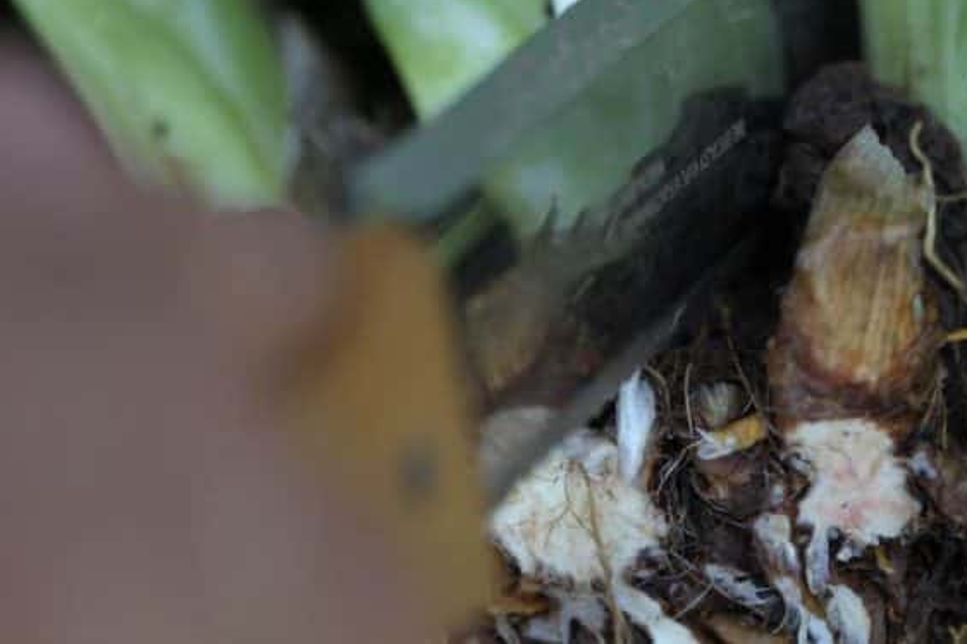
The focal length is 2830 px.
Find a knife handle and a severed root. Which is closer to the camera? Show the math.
Knife handle: at (401, 419), depth ≈ 32.9 cm
Severed root: at (854, 352), depth ≈ 40.9 cm
Depths: 32.9 < 40.9
Closer to the camera: knife handle
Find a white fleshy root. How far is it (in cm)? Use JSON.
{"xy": [577, 517], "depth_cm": 42.4}
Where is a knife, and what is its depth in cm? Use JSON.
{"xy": [560, 228], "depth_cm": 38.1}
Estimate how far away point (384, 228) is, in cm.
32.4
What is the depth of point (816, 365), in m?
0.411
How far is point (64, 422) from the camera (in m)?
0.317
